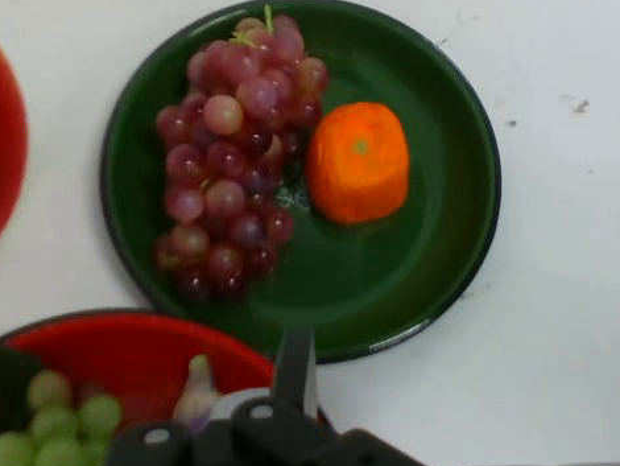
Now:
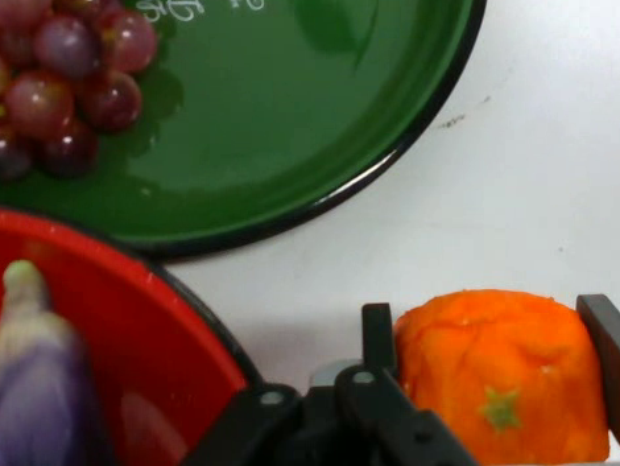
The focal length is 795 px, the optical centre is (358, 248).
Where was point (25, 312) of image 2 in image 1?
[203, 387]
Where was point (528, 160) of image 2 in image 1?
[508, 328]
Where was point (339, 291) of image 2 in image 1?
[383, 396]
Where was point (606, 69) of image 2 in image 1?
[562, 277]
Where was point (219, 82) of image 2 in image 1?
[322, 252]
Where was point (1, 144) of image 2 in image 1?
[196, 281]
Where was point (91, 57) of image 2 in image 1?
[260, 237]
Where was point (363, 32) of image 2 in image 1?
[415, 232]
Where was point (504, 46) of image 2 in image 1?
[501, 253]
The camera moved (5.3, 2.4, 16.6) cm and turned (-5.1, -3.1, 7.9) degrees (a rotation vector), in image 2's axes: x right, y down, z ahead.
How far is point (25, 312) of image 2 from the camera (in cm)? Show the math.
Same point in image 1: (203, 387)
Lens distortion: small
Corrected for the turn = (203, 387) rotated by (5.1, 3.1, -7.9) degrees = (264, 331)
Parallax in x = 264 − 25 = 239 px
Pixels from centre = 264 − 358 = -94 px
Depth = (focal length × move right − pixels from centre × move ahead) / parallax = (795 × 5.3 − (-94) × 16.6) / 239 = (4213.5 − (-1560.4)) / 239 = 5773.9 / 239 = 24.2 cm
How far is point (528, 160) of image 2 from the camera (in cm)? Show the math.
Same point in image 1: (508, 328)
Lens distortion: small
Corrected for the turn = (508, 328) rotated by (5.1, 3.1, -7.9) degrees = (557, 233)
Parallax in y = 233 − 160 = 73 px
Pixels from centre = 233 − 248 = -15 px
Depth = (focal length × move down − pixels from centre × move ahead) / parallax = (795 × 2.4 − (-15) × 16.6) / 73 = (1908 − (-249)) / 73 = 2157 / 73 = 29.5 cm
